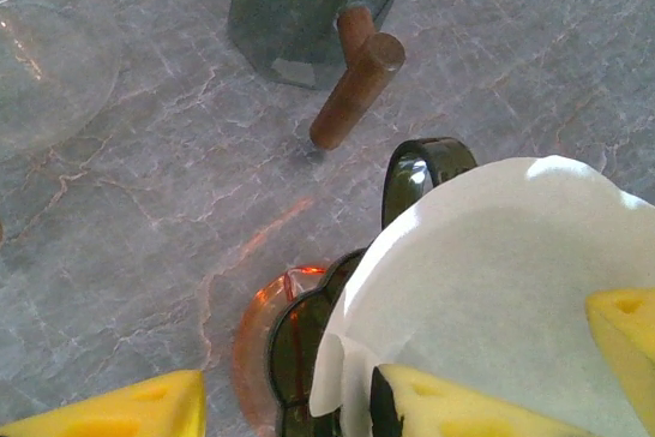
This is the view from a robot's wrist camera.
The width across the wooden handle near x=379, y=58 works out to 19mm.
